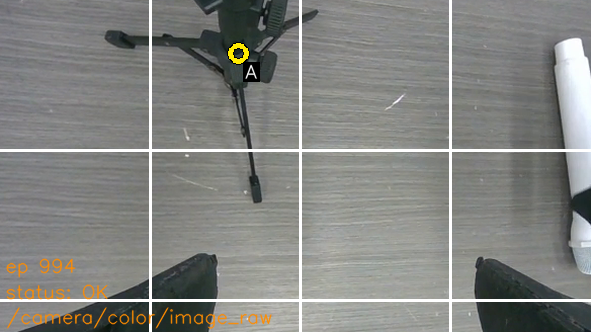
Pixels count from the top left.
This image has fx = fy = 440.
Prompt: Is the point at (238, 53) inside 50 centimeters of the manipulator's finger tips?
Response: Yes.

